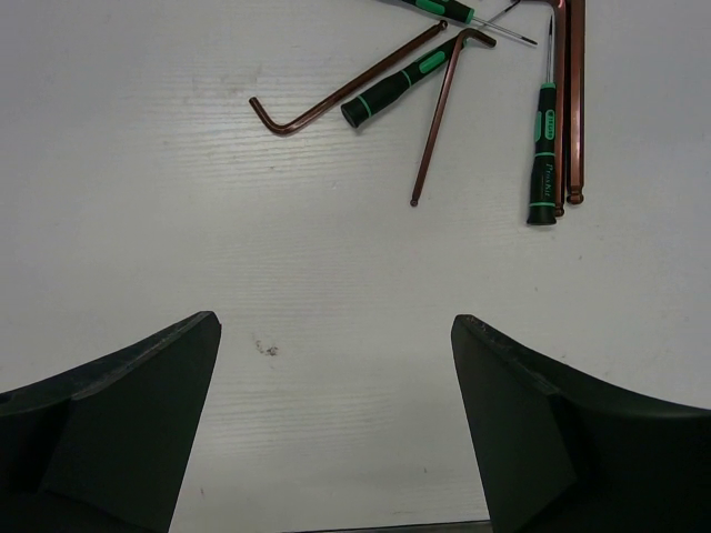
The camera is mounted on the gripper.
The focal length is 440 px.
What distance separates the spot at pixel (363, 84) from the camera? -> Along the camera's viewing axis, the spot at pixel (363, 84) is 0.30 m out.
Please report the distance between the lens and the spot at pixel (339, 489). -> The z-distance from the camera to the spot at pixel (339, 489) is 0.32 m.
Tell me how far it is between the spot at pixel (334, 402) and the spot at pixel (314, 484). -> Straight-line distance, the spot at pixel (334, 402) to the spot at pixel (314, 484): 0.06 m.
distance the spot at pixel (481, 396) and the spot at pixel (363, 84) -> The 3D distance between the spot at pixel (481, 396) and the spot at pixel (363, 84) comes to 0.25 m.
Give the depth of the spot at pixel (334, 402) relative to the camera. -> The depth of the spot at pixel (334, 402) is 0.31 m.
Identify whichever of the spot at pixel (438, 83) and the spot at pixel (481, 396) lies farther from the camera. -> Of the spot at pixel (438, 83) and the spot at pixel (481, 396), the more remote from the camera is the spot at pixel (438, 83).
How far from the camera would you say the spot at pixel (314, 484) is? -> Seen from the camera, the spot at pixel (314, 484) lies at a depth of 0.32 m.
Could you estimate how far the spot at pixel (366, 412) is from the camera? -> The spot at pixel (366, 412) lies at roughly 0.31 m from the camera.
